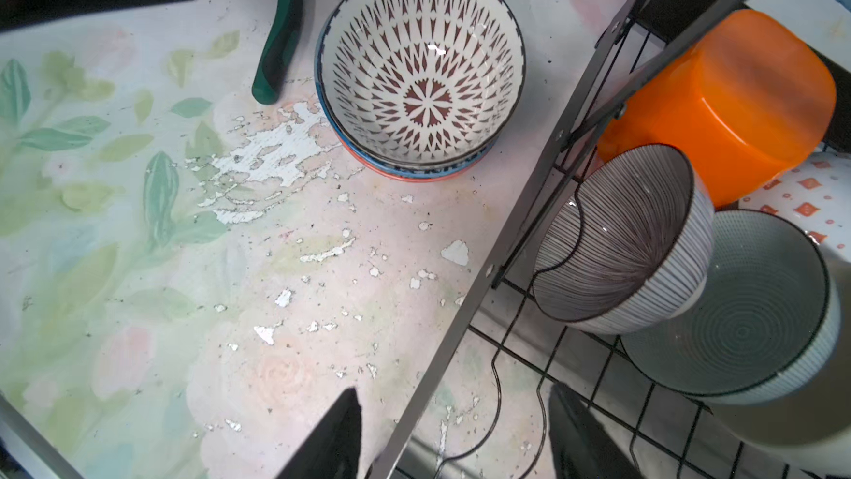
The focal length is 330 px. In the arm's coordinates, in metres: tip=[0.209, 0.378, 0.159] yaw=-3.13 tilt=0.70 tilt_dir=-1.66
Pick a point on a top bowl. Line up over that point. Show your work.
Top bowl: at (422, 59)
Spot straight below the gripper: (431, 339)
Gap right in the picture ≈ -0.009 m
Gap up in the picture ≈ 0.178 m
Picture right, in the arm's axes = (cos(yaw), sin(yaw)) = (cos(-3.13), sin(-3.13)) = (-1.000, -0.012)
Picture up, in the arm's axes = (-sin(yaw), cos(yaw)) = (0.012, -1.000)
Move = gap right · picture right + gap up · picture up = -0.009 · (-1.000, -0.012) + 0.178 · (0.012, -1.000) = (0.011, -0.178) m
Target = tip + move = (0.209, 0.378) + (0.011, -0.178) = (0.220, 0.200) m
Length of the move = √(0.011² + (-0.178)²) = 0.178 m
Already lined up (within 0.02 m)? 0.178 ≥ 0.02, so no
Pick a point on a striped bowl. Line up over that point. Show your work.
Striped bowl: at (744, 350)
Spot straight below the gripper: (431, 339)
Gap right in the picture ≈ 0.156 m
Gap up in the picture ≈ 0.003 m
Picture right, in the arm's axes = (cos(yaw), sin(yaw)) = (cos(-3.13), sin(-3.13)) = (-1.000, -0.012)
Picture up, in the arm's axes = (-sin(yaw), cos(yaw)) = (0.012, -1.000)
Move = gap right · picture right + gap up · picture up = 0.156 · (-1.000, -0.012) + 0.003 · (0.012, -1.000) = (-0.156, -0.005) m
Target = tip + move = (0.209, 0.378) + (-0.156, -0.005) = (0.053, 0.373) m
Length of the move = √((-0.156)² + (-0.005)²) = 0.156 m
Already lined up (within 0.02 m)? 0.156 ≥ 0.02, so no
